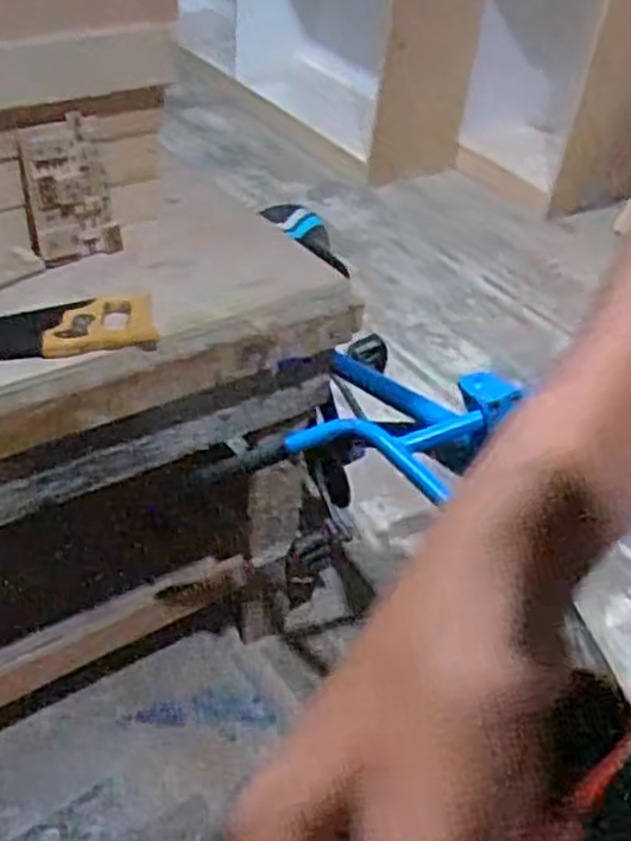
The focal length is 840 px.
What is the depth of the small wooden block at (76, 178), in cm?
113.5
